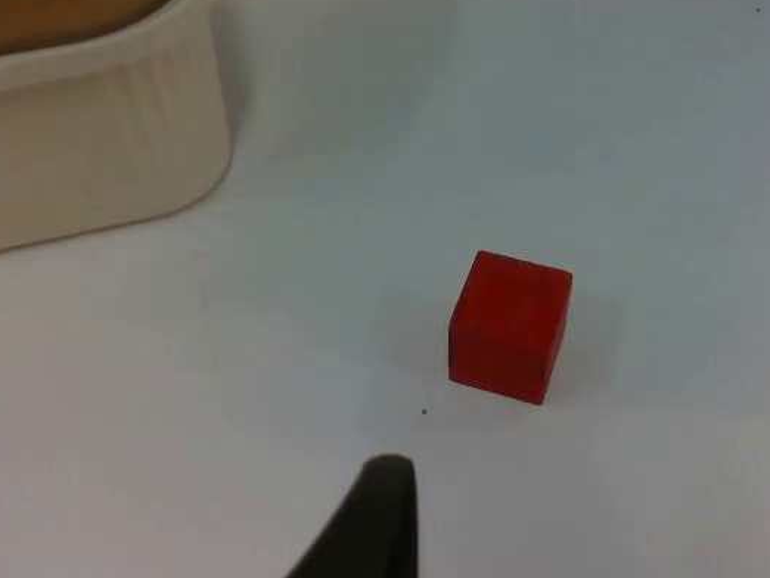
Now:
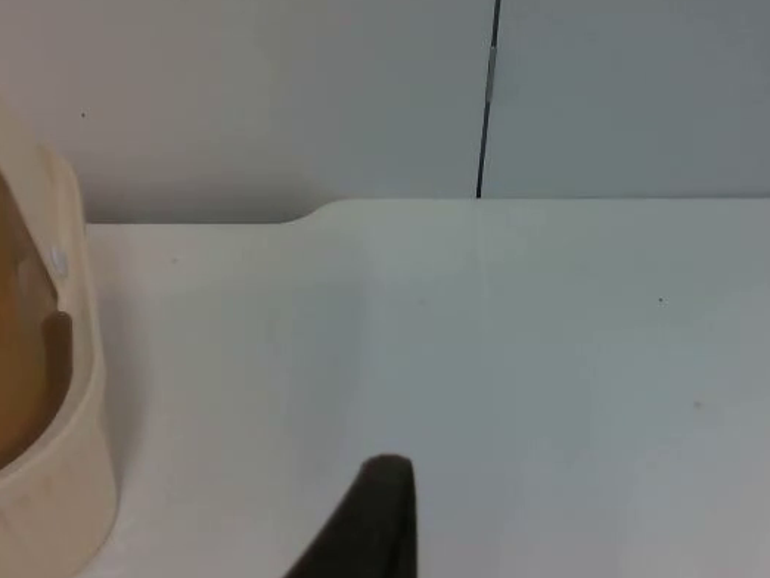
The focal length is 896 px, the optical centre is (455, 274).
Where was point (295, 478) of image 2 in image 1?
[393, 140]
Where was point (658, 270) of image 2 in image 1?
out of view
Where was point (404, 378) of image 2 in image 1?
[496, 69]
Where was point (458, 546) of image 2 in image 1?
[547, 191]
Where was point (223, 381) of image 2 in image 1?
[324, 69]
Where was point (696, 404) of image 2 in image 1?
out of view
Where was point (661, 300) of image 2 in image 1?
[757, 10]
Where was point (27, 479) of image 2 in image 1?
[154, 38]
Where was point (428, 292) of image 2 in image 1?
[520, 5]
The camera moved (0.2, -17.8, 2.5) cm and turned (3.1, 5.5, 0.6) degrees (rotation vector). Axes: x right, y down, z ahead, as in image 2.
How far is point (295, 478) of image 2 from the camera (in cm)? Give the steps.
Same point in image 1: (393, 140)
Lens distortion: small
With the camera's turn undone = (393, 140) rotated by (-3.1, -5.5, -0.6) degrees = (305, 189)
Parallax in y = 189 - 478 = -289 px
Pixels from centre = 189 - 274 = -85 px
Depth = (focal length * move down - pixels from centre * move ahead) / parallax = (896 * (-17.8) - (-85) * 2.5) / (-289) = (-15948.8 - (-212.5)) / (-289) = -15736.3 / (-289) = 54.5 cm
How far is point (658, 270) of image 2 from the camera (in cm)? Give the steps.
Same point in image 1: out of view, so can't triangulate
Depth by eye ≈ 68.9 cm
